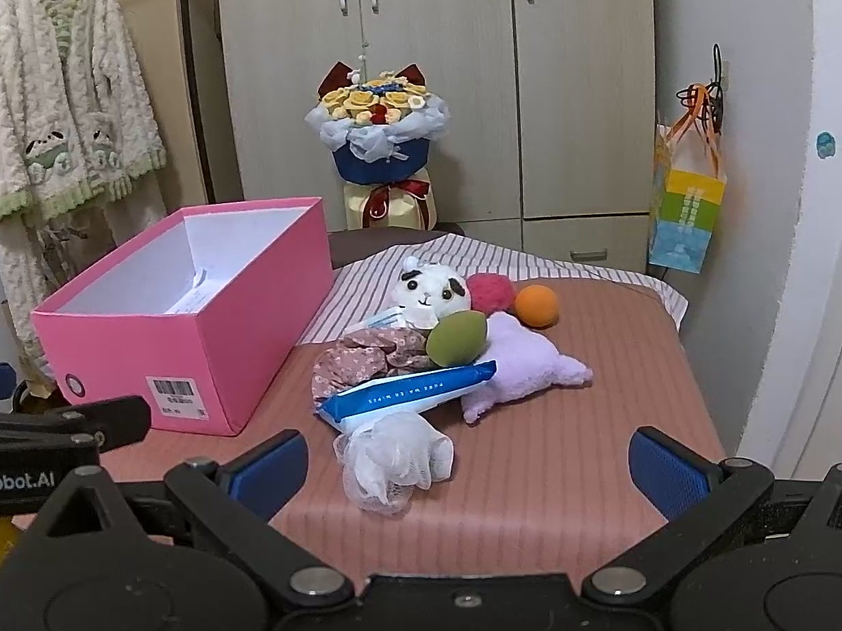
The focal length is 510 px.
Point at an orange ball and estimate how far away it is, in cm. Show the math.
Pixel: (537, 306)
Opposite edges: (514, 307), (559, 307)
Apparent size = 559 − 514 = 45 px
Physical size ≈ 4.3 cm
Distance from the camera = focal length × physical size / apparent size = 510 × 4.3 / 45 = 48.7 cm
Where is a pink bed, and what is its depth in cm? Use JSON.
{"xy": [632, 397], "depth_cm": 39.3}
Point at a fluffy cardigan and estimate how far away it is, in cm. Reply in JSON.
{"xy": [56, 96], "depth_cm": 79.3}
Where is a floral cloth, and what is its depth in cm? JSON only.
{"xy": [357, 356], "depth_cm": 38.2}
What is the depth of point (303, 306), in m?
0.50
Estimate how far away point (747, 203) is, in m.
0.74
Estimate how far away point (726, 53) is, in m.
0.75
